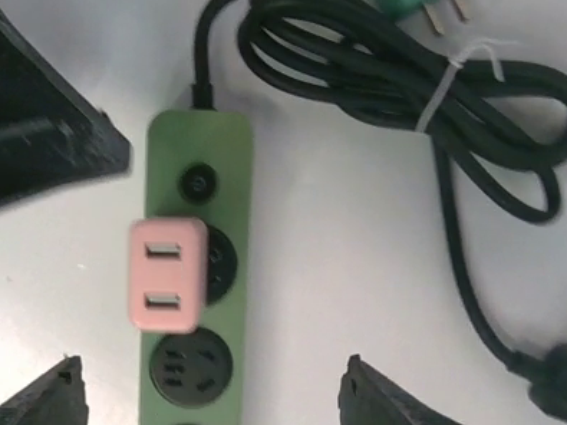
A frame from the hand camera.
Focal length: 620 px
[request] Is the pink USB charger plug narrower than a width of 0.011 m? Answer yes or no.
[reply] No.
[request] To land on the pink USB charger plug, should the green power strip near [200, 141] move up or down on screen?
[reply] down
